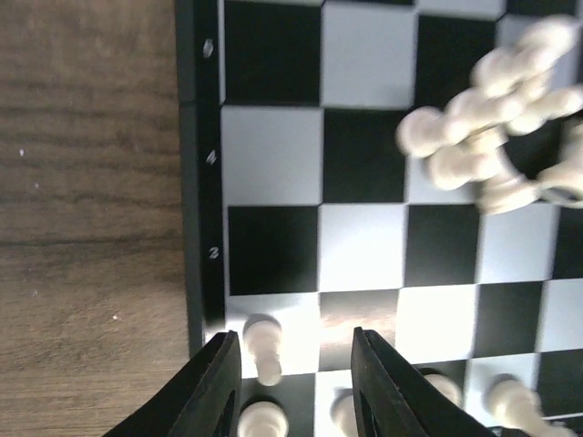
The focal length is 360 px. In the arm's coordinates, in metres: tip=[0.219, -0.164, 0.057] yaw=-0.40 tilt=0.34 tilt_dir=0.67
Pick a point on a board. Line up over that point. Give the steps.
Board: at (321, 231)
Going straight down, the gripper lands at: (281, 307)
Offset right in the image ≈ 0.015 m
Offset up in the image ≈ 0.027 m
Image right, in the arm's axes = (cos(yaw), sin(yaw)) = (cos(-0.40), sin(-0.40)) = (0.921, -0.389)
Image up, in the arm's axes = (-sin(yaw), cos(yaw)) = (0.389, 0.921)
Move = offset right * image right + offset up * image up = 0.015 * (0.921, -0.389) + 0.027 * (0.389, 0.921) = (0.024, 0.019) m
Goal = tip + move = (0.219, -0.164) + (0.024, 0.019) = (0.243, -0.145) m
Length of the move = sqrt(0.024^2 + 0.019^2) = 0.031 m
Already lined up (within 0.02 m)? 0.031 >= 0.02, so no
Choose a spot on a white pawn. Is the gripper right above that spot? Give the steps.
White pawn: at (425, 129)
Going straight down, the gripper lands at: (281, 307)
Offset right in the image ≈ 0.048 m
Offset up in the image ≈ 0.061 m
Image right, in the arm's axes = (cos(yaw), sin(yaw)) = (cos(-0.40), sin(-0.40)) = (0.921, -0.389)
Image up, in the arm's axes = (-sin(yaw), cos(yaw)) = (0.389, 0.921)
Move = offset right * image right + offset up * image up = 0.048 * (0.921, -0.389) + 0.061 * (0.389, 0.921) = (0.068, 0.038) m
Goal = tip + move = (0.219, -0.164) + (0.068, 0.038) = (0.287, -0.126) m
Length of the move = sqrt(0.068^2 + 0.038^2) = 0.078 m
Lined up (within 0.02 m)? 0.078 >= 0.02, so no
